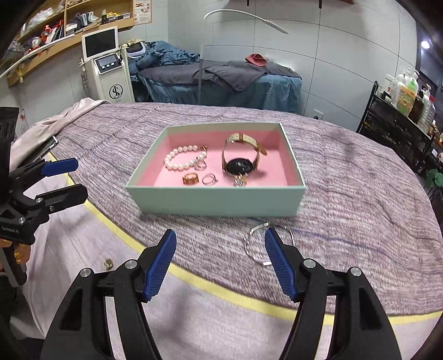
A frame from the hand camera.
### Check whether the distance from the camera to the tan-strap watch at x=239, y=166 exceeds 10 centimetres. (yes/no)
yes

### Estimate the real-world distance between the gold bead at x=108, y=263 and the white machine at x=108, y=74.
It's about 151.7 centimetres.

### Find the distance between the gold bead at x=108, y=263 and the camera.
Estimated at 15.3 centimetres.

### Answer this for the image: the white machine at x=108, y=74 closer to the camera than the surface at x=266, y=211? (yes/no)
no

